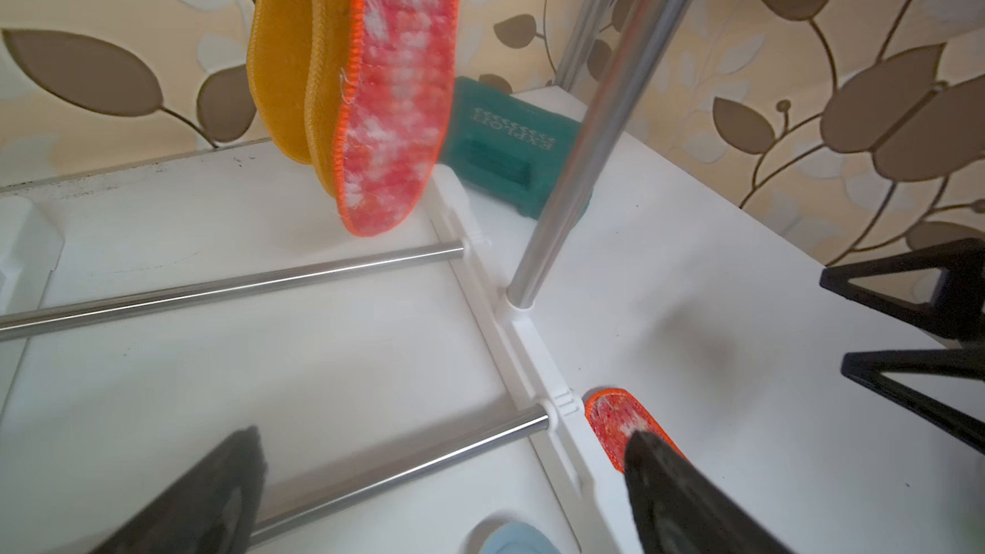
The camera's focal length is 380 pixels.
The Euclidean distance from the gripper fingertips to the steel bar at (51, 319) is 33 cm.
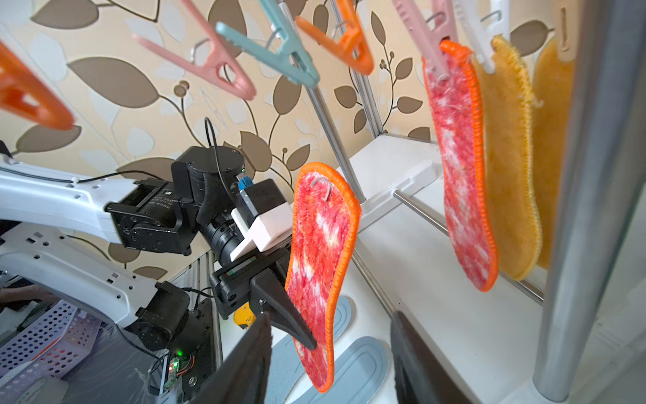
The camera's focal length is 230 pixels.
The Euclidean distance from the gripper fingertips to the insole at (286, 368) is 36 cm.
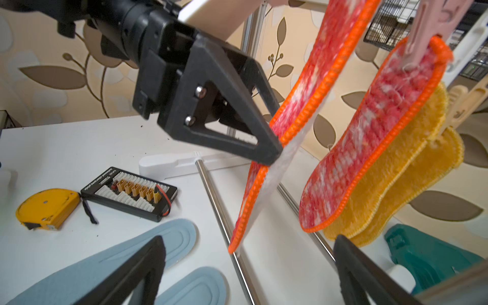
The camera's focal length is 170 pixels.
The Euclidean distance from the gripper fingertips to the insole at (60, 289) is 29 cm.
